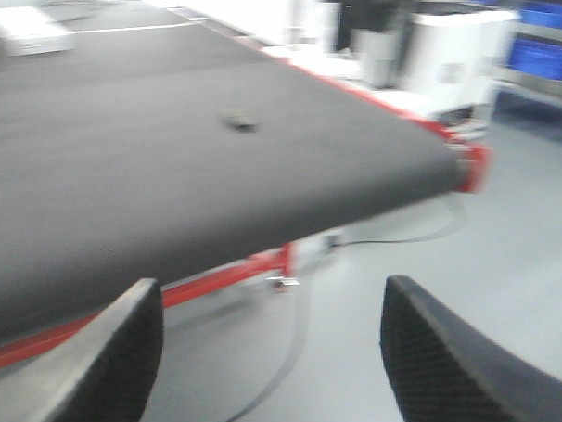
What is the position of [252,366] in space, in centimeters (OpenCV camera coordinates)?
(-8.3, 45.7, 136.9)

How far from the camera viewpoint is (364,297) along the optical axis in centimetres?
164.1

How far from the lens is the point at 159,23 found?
1.860 metres

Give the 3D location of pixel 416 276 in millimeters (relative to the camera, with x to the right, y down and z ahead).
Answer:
(513, 248, 1756)

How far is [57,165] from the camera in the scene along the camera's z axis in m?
0.748

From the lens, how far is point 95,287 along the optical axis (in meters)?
0.546

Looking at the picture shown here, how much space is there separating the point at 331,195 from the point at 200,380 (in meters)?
0.847

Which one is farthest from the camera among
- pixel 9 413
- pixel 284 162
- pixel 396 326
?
pixel 284 162

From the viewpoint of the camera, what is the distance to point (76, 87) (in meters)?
1.144

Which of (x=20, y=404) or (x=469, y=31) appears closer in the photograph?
(x=20, y=404)

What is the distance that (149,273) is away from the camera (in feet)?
1.932

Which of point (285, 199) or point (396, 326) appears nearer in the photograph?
point (396, 326)

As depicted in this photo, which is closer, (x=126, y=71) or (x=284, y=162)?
(x=284, y=162)

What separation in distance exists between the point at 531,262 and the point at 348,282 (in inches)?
30.44

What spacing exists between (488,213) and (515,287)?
0.532 metres

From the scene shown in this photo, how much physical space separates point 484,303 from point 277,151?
1169 mm

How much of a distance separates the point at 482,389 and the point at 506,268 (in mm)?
1958

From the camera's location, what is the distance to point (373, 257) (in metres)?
1.846

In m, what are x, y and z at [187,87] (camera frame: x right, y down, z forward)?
(-0.234, -0.311, 1.145)

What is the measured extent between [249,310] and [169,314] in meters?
0.262

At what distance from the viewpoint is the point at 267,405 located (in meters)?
1.265

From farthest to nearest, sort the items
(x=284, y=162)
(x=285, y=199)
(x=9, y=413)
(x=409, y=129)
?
(x=409, y=129), (x=284, y=162), (x=285, y=199), (x=9, y=413)

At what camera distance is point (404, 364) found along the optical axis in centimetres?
10.7
